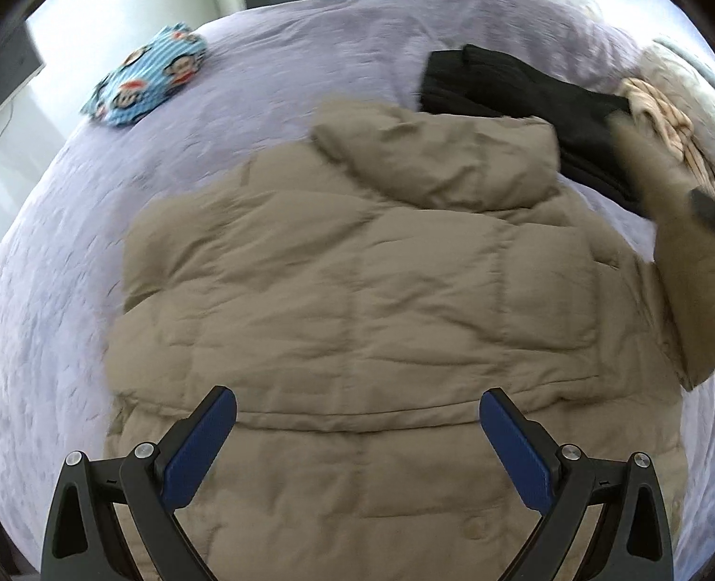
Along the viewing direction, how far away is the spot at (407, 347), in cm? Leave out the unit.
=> 16.0
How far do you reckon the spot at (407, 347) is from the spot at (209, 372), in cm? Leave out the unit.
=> 11.7
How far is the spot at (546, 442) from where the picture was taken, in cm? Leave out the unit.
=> 6.3
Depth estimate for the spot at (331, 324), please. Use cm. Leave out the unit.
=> 16.4
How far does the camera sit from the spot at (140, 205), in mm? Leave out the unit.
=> 260
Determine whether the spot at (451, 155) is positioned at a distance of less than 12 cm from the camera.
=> No.
